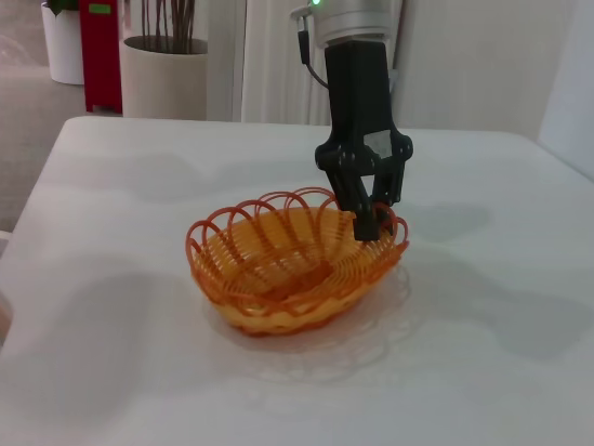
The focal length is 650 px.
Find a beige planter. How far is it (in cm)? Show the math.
Location: (163, 86)
Opposite edges: (122, 77), (206, 79)
Apparent size = √((206 − 122)² + (79 − 77)²) = 84 px
Real size ≈ 32.3 cm
Distance = focal length × real size ÷ apparent size = 650 × 32.3 ÷ 84 = 249.9 cm
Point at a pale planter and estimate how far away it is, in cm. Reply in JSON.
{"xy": [63, 29], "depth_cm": 336.2}
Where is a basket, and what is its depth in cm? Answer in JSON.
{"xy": [286, 267], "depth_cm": 50.8}
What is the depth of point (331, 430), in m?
0.360
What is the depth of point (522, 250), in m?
0.593
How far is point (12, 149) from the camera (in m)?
2.753
